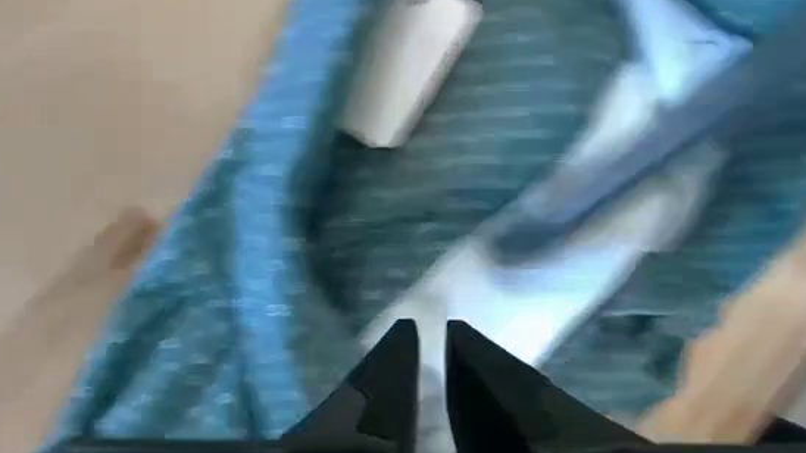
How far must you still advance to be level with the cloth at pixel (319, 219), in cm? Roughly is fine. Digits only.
5
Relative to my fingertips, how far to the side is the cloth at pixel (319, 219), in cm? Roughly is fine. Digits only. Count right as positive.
-3
